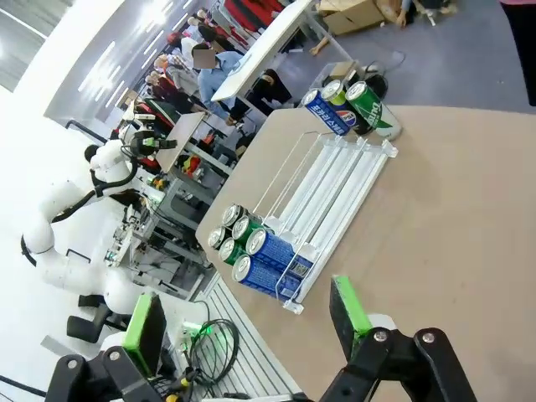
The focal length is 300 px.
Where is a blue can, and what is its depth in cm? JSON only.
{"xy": [252, 272], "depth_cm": 51.4}
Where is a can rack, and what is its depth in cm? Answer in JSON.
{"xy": [315, 218], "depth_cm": 65.5}
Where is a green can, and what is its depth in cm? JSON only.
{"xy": [363, 100], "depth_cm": 53.6}
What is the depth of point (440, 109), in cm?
52.6
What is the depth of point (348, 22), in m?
2.848
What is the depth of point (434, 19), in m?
2.052
